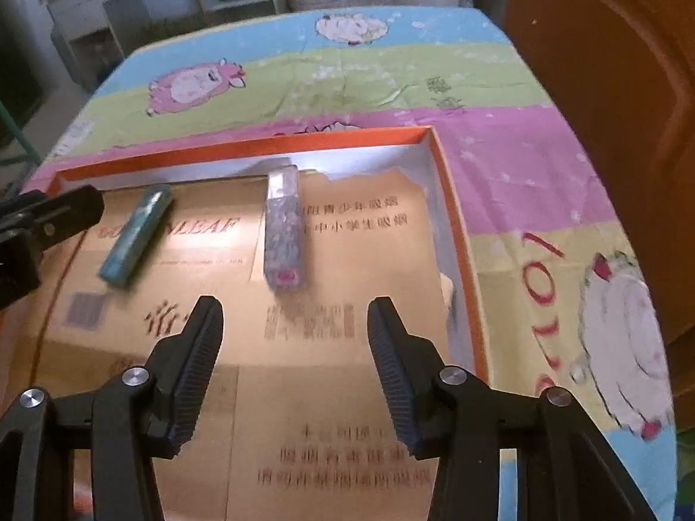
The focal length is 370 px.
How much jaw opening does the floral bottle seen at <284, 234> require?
2.2 centimeters.
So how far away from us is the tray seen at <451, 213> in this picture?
18.2 centimeters.
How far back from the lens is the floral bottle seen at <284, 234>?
19.3 centimeters.
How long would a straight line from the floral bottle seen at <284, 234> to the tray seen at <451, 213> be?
8.9 centimeters.
